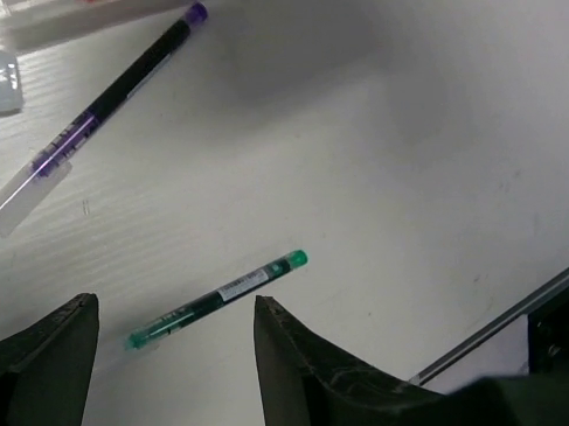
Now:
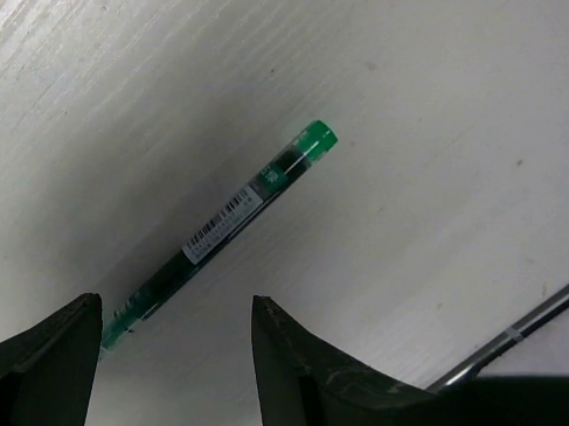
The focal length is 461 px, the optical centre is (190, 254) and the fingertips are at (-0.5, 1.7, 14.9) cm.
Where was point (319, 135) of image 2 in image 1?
[300, 256]
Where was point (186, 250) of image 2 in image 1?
[220, 291]
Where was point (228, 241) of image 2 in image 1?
[246, 293]
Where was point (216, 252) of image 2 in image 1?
[238, 298]
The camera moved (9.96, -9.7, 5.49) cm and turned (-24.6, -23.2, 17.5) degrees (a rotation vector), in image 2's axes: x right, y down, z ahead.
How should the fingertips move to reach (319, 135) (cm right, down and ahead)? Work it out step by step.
In image 1: (300, 256)
Lens distortion: small
Corrected for the turn = (300, 256) rotated by (24.6, 23.2, -17.5) degrees = (521, -63)
Shift in x = 521 - 319 = 202 px
Pixels from centre = 521 - 190 = 331 px
Depth = (focal length * move right - pixels from centre * move ahead) / shift = (461 * 9.96 - 331 * 5.49) / 202 = (4591.56 - 1817.19) / 202 = 2774.37 / 202 = 13.7 cm
Right of the camera = (x - centre x) * depth / focal length = (319 - 190) * 13.7 / 461 = 3.8 cm
Down from the camera = (y - centre y) * depth / focal length = (135 - 254) * 13.7 / 461 = -3.5 cm
From the fingertips = (right, down, depth) - fingertips = (3.8, -3.5, 13.7) - (-0.5, 1.7, 14.9) = (4.3, -5.2, -1.2) cm
Would closing now pinch that exact spot? no
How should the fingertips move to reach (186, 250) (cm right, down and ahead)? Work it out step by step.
In image 1: (220, 291)
Lens distortion: small
Corrected for the turn = (220, 291) rotated by (24.6, 23.2, -17.5) degrees = (411, 31)
Shift in x = 411 - 186 = 225 px
Pixels from centre = 411 - 190 = 221 px
Depth = (focal length * move right - pixels from centre * move ahead) / shift = (461 * 9.96 - 221 * 5.49) / 225 = (4591.56 - 1213.29) / 225 = 3378.27 / 225 = 15.0 cm
Right of the camera = (x - centre x) * depth / focal length = (186 - 190) * 15.0 / 461 = -0.1 cm
Down from the camera = (y - centre y) * depth / focal length = (250 - 254) * 15.0 / 461 = -0.1 cm
From the fingertips = (right, down, depth) - fingertips = (-0.1, -0.1, 15.0) - (-0.5, 1.7, 14.9) = (0.4, -1.8, 0.1) cm
Would closing now pinch that exact spot? maybe
